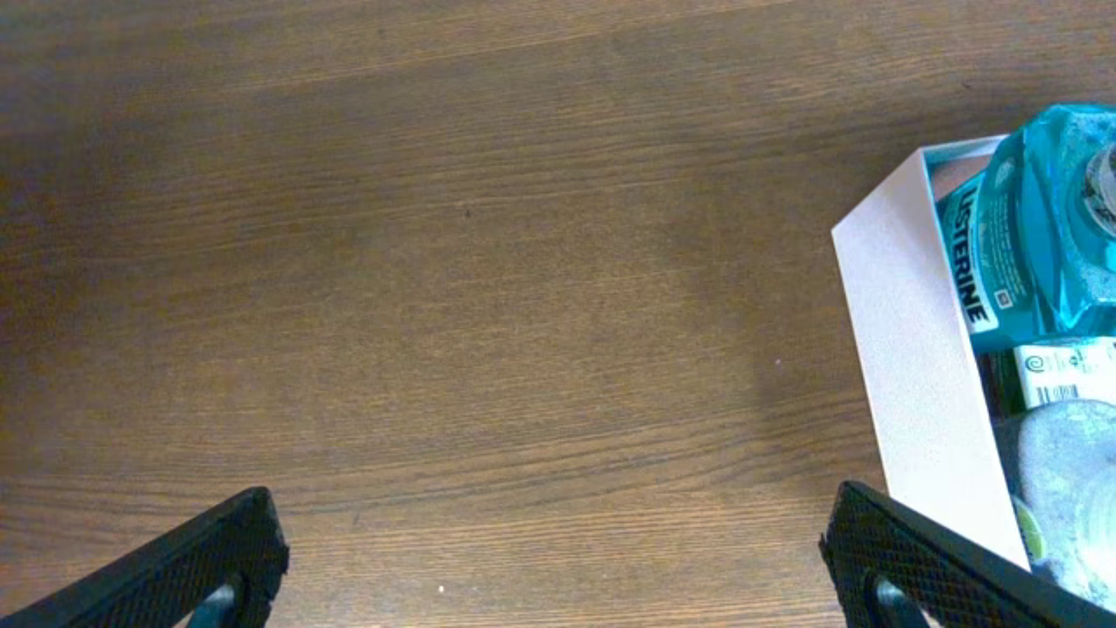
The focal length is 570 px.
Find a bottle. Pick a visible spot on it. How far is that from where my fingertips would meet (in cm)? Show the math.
Where the fingertips would meet: pixel (553, 516), depth ≈ 9.5 cm
Bottle: pixel (1029, 217), depth ≈ 17.9 cm
Ahead = object depth − fingertip depth = 17.9 − 9.5 = 8.4 cm
Right of the fingertips ≈ 15.1 cm
Down from the fingertips ≈ -6.5 cm
Total distance = √(ahead² + right² + down²) = √(8.4² + 15.1² + (-6.5)²) = 18.5 cm
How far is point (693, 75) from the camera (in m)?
0.34
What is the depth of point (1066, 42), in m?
0.32
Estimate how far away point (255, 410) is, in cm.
32.8
